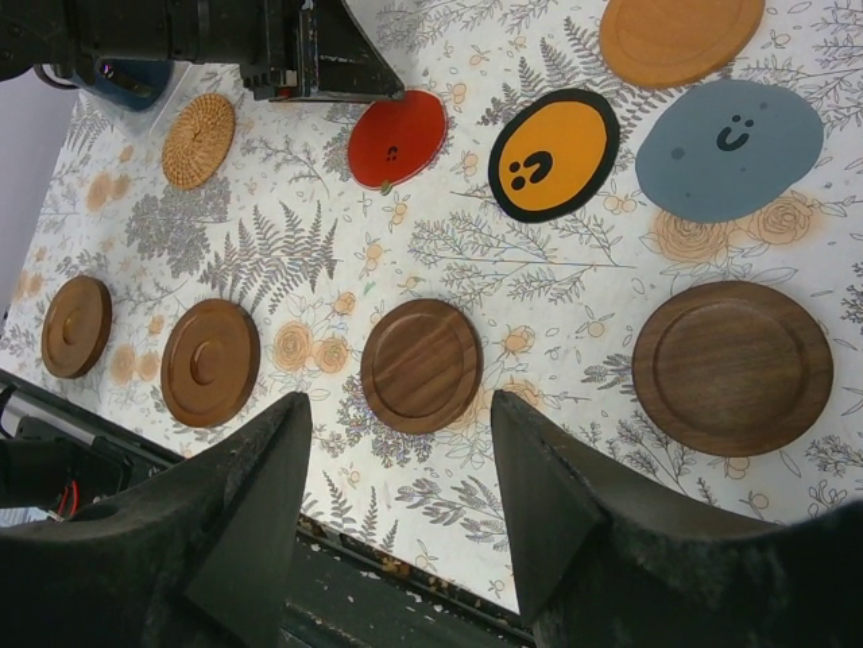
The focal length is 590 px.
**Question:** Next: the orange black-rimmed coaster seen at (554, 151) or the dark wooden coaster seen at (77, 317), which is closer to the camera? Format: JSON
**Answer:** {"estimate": "orange black-rimmed coaster"}

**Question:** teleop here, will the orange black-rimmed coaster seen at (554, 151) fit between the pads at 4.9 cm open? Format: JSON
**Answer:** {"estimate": false}

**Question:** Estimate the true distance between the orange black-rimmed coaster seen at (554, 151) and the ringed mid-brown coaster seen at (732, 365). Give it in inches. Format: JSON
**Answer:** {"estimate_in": 7}

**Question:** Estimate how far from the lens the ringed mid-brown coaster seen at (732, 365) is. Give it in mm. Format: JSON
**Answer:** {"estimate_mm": 293}

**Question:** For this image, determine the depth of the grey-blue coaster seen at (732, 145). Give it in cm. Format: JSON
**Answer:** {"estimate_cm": 32}

